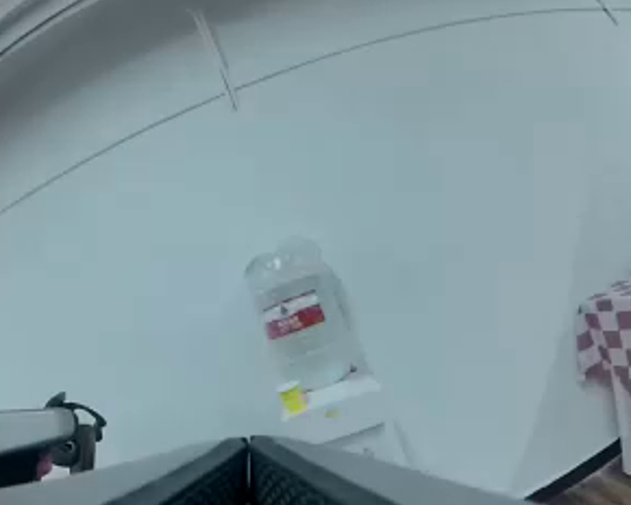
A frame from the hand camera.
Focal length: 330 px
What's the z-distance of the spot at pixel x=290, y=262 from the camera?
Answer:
1.00 m
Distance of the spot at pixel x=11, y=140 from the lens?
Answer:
1.39 m
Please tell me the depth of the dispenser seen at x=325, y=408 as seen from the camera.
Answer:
0.86 m
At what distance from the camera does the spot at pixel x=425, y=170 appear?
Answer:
1.33 m
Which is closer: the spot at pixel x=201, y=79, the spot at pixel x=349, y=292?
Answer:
the spot at pixel x=349, y=292
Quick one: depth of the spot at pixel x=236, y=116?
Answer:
1.39 m
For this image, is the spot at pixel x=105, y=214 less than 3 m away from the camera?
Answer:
yes
